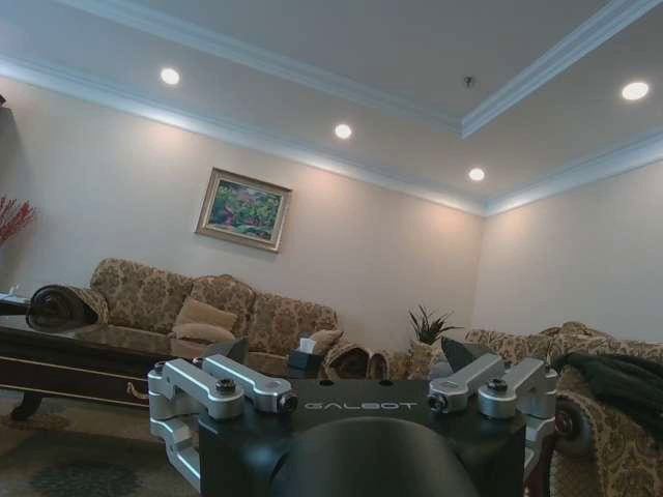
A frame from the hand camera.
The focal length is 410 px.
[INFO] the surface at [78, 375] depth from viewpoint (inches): 58
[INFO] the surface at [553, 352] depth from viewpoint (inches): 89
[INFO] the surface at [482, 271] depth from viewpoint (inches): 176
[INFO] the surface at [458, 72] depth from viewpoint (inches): 113
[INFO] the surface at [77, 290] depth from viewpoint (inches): 106
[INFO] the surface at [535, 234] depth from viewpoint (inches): 151
